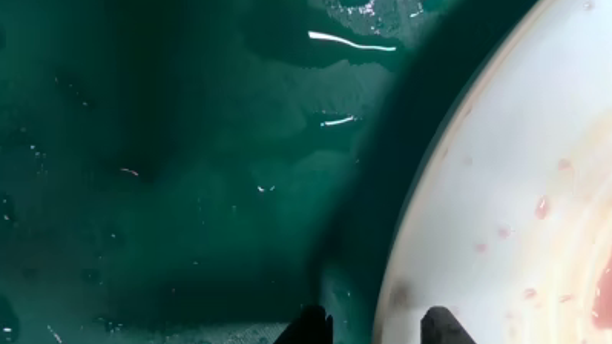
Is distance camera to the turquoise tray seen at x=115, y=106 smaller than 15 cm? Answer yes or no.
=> Yes.
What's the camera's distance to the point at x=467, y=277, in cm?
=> 10.8 cm.
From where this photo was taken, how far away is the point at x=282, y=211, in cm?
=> 9.6 cm.
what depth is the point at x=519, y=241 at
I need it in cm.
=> 10.8 cm.
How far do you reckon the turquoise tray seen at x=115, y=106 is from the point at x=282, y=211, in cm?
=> 3.4 cm.
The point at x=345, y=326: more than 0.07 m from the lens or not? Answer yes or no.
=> Yes.
